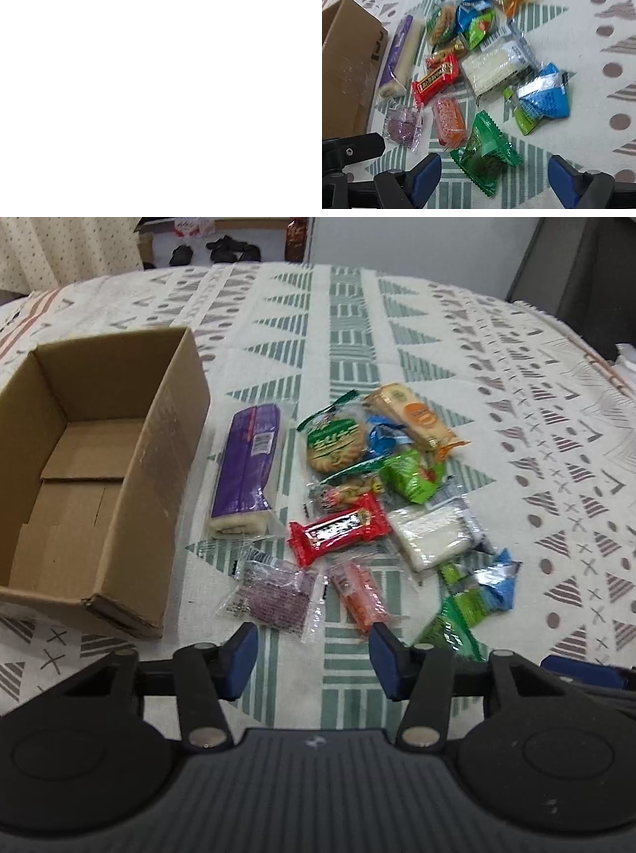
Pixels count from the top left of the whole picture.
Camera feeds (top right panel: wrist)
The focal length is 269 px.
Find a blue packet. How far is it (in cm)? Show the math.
Pixel: (544, 95)
Opposite edges: (516, 92), (566, 90)
Size in the image = sqrt((566 - 516)**2 + (92 - 90)**2) = 50 px
True size ~ 4.2 cm
Depth = focal length * true size / size in the image = 269 * 4.2 / 50 = 22.6 cm
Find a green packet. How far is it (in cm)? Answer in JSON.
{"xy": [486, 152], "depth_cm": 20.4}
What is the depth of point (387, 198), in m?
0.07
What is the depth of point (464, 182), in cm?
23.8
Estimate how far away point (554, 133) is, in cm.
22.0
